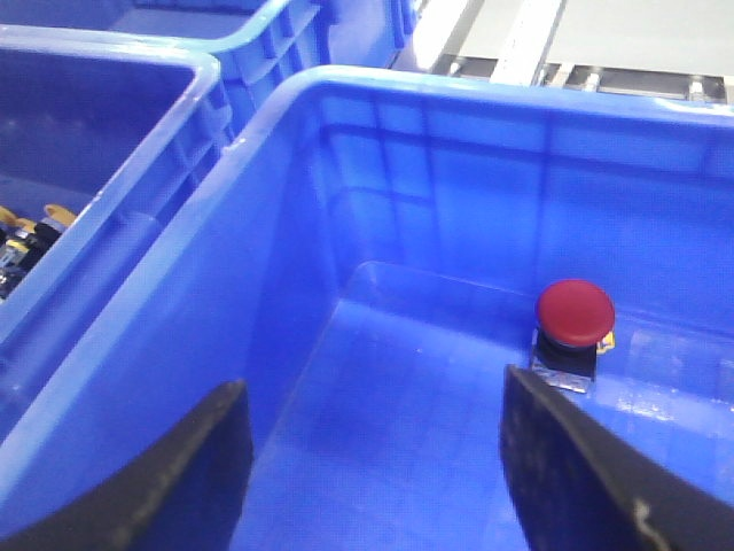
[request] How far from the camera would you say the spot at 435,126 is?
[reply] 28.6 centimetres.
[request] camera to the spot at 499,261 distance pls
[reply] 35.1 centimetres.
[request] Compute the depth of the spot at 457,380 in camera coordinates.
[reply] 34.3 centimetres.
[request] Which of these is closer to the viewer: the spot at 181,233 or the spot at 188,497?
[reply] The spot at 188,497.
